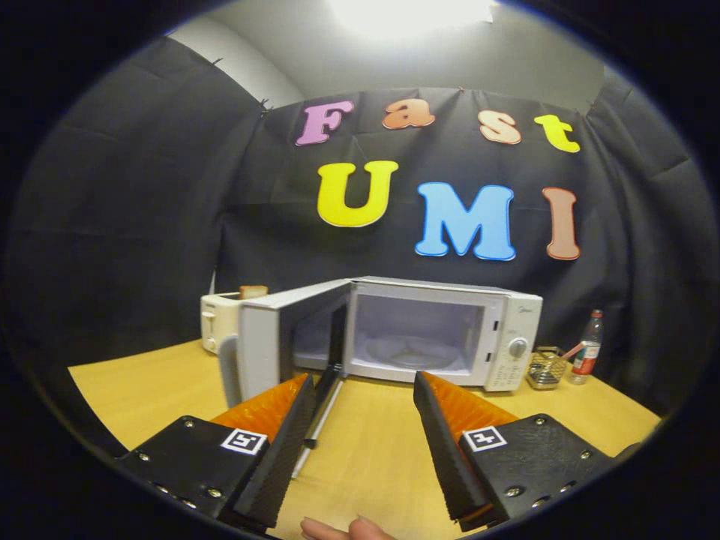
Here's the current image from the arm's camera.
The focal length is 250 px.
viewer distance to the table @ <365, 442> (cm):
26.2
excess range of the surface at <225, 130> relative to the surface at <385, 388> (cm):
42.6
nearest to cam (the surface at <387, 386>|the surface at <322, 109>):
surface at <387, 386>
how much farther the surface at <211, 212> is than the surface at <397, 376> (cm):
46.5
